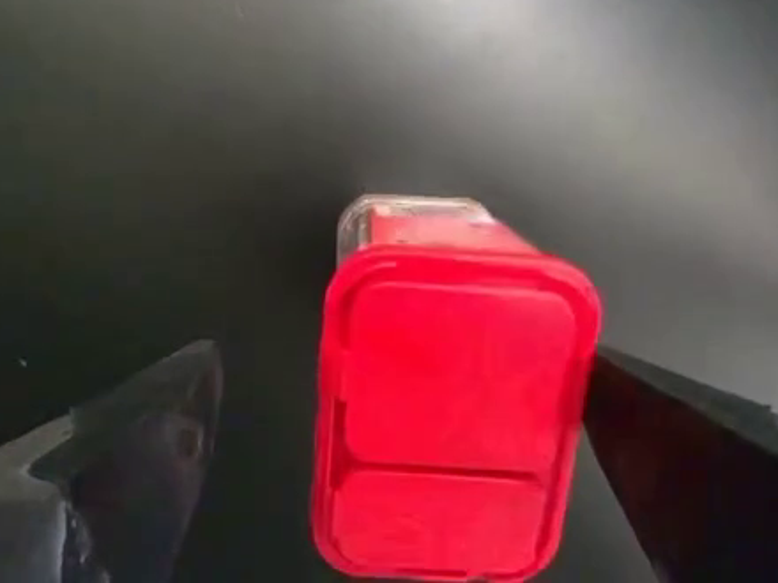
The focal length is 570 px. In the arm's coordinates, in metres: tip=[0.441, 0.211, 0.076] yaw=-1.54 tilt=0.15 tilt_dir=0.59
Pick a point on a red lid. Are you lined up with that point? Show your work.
Red lid: at (455, 416)
Spot straight below the gripper: (403, 369)
Error right in the picture: about 0.008 m
Error up in the picture: about -0.002 m
Picture right, in the arm's axes = (cos(yaw), sin(yaw)) = (cos(-1.54), sin(-1.54)) = (0.031, -1.000)
Picture up, in the arm's axes = (-sin(yaw), cos(yaw)) = (1.000, 0.031)
Move = error right * picture right + error up * picture up = 0.008 * (0.031, -1.000) + (-0.002) * (1.000, 0.031) = (-0.002, -0.008) m
Target = tip + move = (0.441, 0.211) + (-0.002, -0.008) = (0.439, 0.203) m
Length of the move = sqrt((-0.002)^2 + (-0.008)^2) = 0.008 m
Lined up (within 0.02 m)? 0.008 < 0.02, so yes
